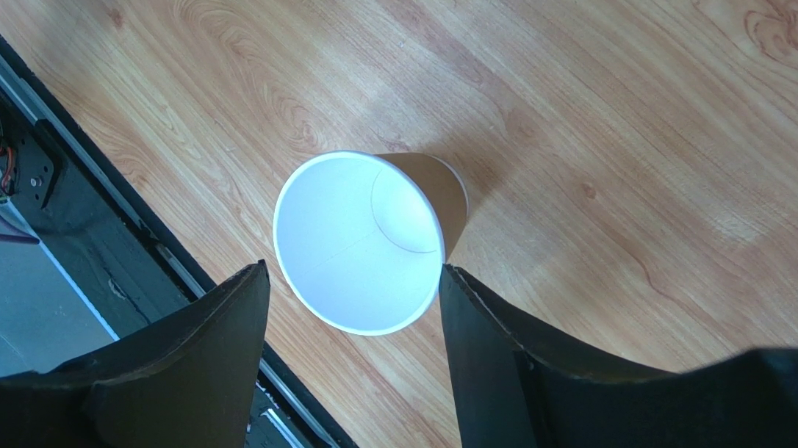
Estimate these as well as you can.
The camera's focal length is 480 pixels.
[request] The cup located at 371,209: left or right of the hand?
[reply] right
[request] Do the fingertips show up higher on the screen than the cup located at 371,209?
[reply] no
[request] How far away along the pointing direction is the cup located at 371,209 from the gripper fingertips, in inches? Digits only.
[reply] 4.7
